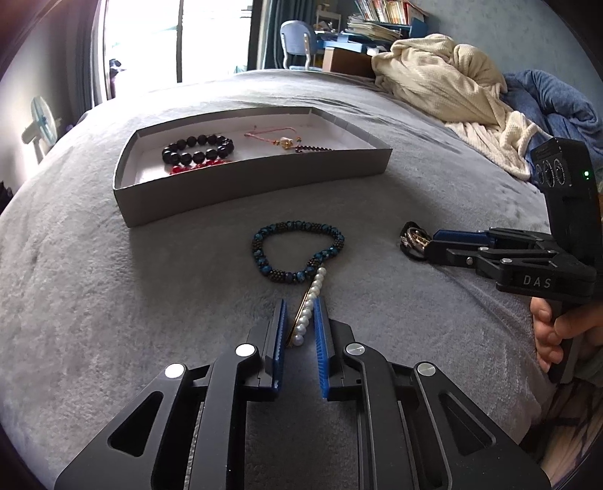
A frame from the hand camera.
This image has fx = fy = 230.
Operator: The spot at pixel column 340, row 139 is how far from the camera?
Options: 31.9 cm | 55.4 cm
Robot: 31.9 cm
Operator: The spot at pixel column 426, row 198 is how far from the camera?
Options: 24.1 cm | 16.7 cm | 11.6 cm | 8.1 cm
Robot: 24.1 cm
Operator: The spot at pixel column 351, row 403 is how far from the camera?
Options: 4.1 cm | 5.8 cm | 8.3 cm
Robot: 8.3 cm
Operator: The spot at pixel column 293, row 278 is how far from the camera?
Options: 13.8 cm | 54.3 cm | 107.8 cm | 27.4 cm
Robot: 13.8 cm
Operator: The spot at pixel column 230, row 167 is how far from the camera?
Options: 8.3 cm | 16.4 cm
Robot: 16.4 cm
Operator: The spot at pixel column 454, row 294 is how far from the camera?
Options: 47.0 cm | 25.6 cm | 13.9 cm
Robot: 13.9 cm
